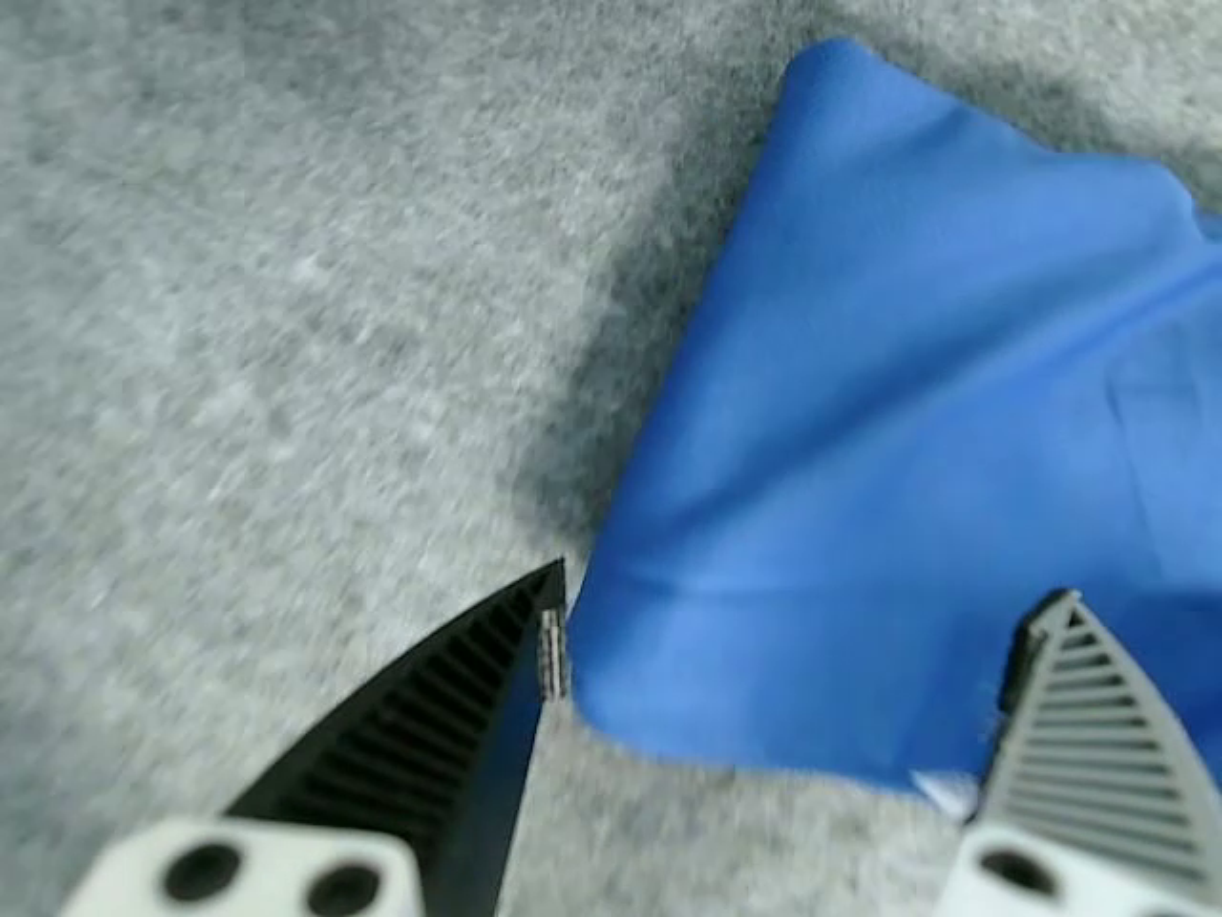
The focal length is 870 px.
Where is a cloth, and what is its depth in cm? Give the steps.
Location: (917, 423)
Edges: (895, 69), (895, 788)
Size in pixels = 788 − 69 = 719 px
Real size ≈ 13.1 cm
Distance = focal length × real size / size in pixels = 870 × 13.1 / 719 = 15.9 cm
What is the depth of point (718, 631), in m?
0.15
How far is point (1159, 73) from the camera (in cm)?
17.5
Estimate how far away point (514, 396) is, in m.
0.19
